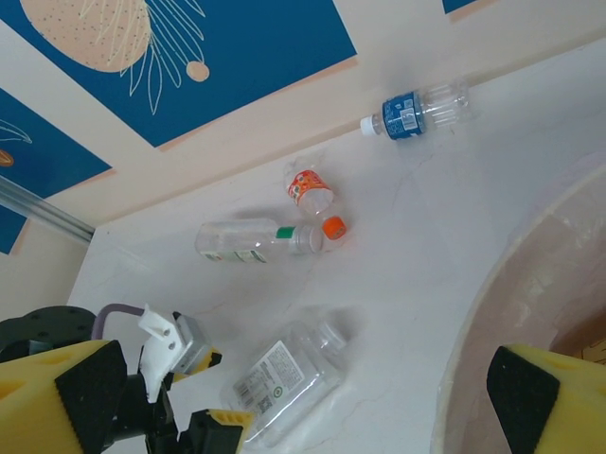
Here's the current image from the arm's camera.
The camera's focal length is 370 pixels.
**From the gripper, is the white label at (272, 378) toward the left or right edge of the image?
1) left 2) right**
1)

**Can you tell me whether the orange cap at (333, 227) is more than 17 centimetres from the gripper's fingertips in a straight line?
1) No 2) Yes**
2)

